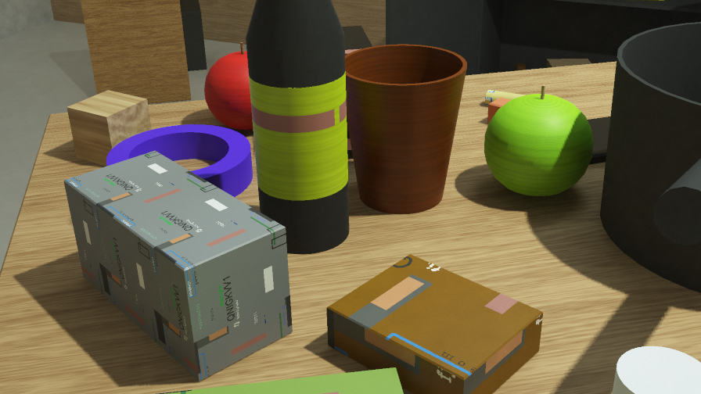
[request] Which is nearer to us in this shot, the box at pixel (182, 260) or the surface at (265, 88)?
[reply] The box at pixel (182, 260)
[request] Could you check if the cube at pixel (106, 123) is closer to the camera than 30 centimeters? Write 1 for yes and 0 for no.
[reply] 0
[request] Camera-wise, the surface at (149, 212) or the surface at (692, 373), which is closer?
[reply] The surface at (692, 373)
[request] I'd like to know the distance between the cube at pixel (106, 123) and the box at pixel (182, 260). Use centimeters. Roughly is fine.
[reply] 28 centimeters
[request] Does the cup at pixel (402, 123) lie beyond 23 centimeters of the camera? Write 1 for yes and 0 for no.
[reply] 1
